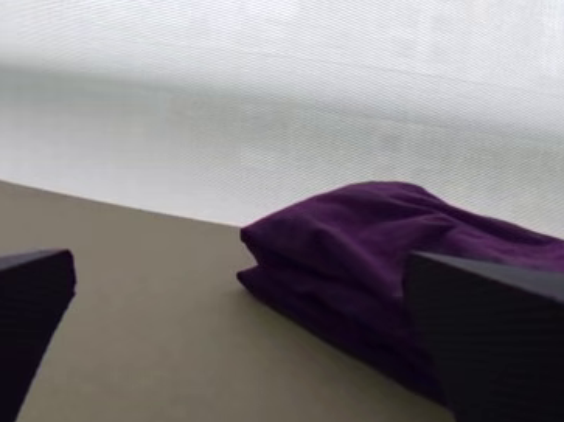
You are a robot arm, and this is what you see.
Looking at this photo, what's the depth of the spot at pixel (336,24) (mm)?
Approx. 586 mm
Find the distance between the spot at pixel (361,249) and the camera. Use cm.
Approx. 37.5 cm
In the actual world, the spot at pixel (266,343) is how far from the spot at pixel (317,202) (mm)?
Approx. 126 mm
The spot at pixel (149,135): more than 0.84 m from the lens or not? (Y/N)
N
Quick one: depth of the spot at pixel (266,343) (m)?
Approx. 0.375 m
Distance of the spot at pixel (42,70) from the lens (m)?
Approx. 0.634 m
